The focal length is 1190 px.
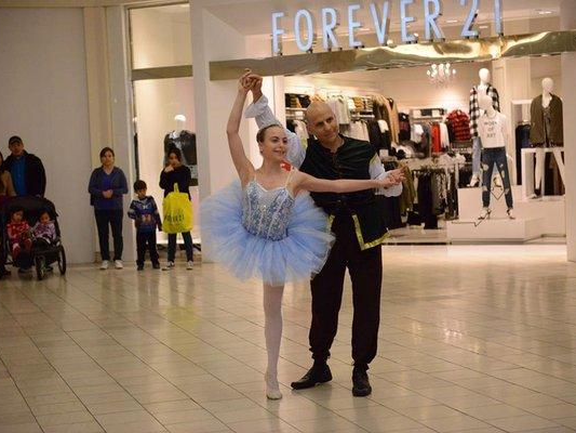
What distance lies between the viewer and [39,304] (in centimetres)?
1130

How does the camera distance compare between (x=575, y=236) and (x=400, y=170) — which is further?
(x=575, y=236)

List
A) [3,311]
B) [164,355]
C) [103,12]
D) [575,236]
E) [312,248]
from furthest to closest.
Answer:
[103,12], [575,236], [3,311], [164,355], [312,248]

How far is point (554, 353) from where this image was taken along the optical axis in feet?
24.2

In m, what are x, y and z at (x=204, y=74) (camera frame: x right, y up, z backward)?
(-1.04, 1.77, -14.80)

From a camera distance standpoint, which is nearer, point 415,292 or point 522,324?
point 522,324

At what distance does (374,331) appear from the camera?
20.9 ft

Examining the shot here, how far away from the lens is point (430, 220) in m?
19.6

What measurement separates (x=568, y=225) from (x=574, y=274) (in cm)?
152

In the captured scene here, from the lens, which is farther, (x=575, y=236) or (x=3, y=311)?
(x=575, y=236)

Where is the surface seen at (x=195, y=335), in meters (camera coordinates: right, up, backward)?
(-0.69, -0.88, -8.87)

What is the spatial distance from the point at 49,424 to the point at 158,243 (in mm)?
10185

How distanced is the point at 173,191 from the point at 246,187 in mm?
8447

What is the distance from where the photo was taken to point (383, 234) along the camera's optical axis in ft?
21.2

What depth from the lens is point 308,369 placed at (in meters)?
7.23

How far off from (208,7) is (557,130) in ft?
18.0

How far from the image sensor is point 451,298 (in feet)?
34.3

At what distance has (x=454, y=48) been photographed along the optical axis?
13477mm

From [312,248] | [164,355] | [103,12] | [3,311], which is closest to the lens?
[312,248]

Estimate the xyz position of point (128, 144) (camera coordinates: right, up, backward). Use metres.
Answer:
(-2.13, 0.96, -15.82)

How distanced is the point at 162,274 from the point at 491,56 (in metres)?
4.53

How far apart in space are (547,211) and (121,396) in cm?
1147

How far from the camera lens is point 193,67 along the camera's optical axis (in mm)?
14896
